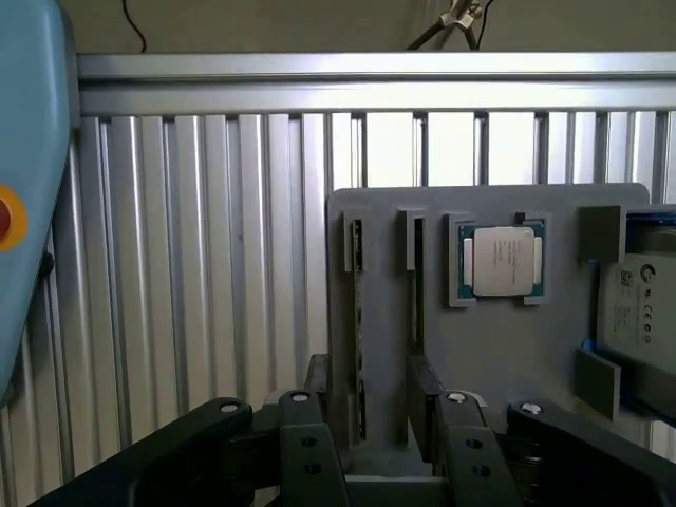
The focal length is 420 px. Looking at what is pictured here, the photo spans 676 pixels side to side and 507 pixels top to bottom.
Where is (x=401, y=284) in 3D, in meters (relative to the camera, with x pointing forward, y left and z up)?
(0.268, -0.042, -0.017)

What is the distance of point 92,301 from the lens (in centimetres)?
27.5

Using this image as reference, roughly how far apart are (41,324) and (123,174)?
4.53 inches

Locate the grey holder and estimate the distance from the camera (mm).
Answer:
(498, 354), 272 mm

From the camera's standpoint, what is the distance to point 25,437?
0.281 meters

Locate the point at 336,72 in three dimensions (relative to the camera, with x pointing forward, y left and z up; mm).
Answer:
(265, 1, 119)

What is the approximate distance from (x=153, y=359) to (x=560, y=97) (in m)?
0.321

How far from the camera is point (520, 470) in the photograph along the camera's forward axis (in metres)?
0.097

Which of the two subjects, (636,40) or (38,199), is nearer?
(38,199)

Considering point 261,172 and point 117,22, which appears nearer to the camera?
point 261,172

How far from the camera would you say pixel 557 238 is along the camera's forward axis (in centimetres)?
26.7

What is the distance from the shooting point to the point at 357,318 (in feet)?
0.800

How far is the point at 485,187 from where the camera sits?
0.868 ft

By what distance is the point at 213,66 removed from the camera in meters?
0.263

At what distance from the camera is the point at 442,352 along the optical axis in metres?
0.271

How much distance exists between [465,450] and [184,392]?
0.244 metres

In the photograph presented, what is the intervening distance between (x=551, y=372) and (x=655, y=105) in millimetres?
190

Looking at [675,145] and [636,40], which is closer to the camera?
[675,145]

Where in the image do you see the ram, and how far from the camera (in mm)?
(359, 318), 262 mm
